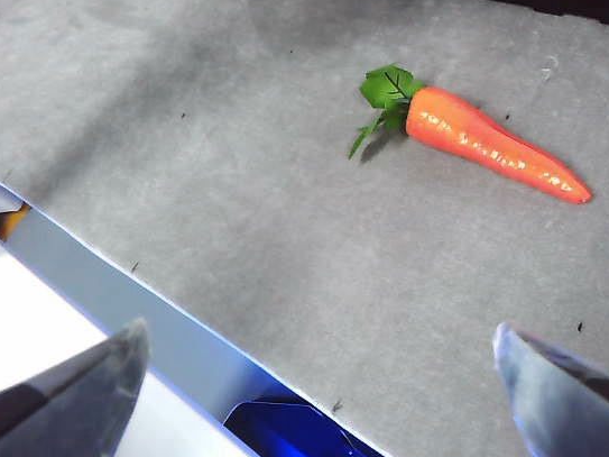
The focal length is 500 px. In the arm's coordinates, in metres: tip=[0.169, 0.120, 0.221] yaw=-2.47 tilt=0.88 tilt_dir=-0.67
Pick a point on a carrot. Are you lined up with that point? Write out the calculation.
Carrot: at (435, 117)
Spot straight below the gripper: (416, 435)
Offset right in the image ≈ 0.035 m
Offset up in the image ≈ 0.210 m
Image right, in the arm's axes = (cos(yaw), sin(yaw)) = (cos(-2.47), sin(-2.47)) = (-0.783, -0.622)
Image up, in the arm's axes = (-sin(yaw), cos(yaw)) = (0.622, -0.783)
Move = offset right × image right + offset up × image up = 0.035 × (-0.783, -0.622) + 0.210 × (0.622, -0.783) = (0.103, -0.186) m
New position = tip + move = (0.169, 0.120) + (0.103, -0.186) = (0.272, -0.066) m
Distance to move = √(0.103² + (-0.186)²) = 0.213 m
Lined up (within 0.02 m)? 0.213 ≥ 0.02, so no
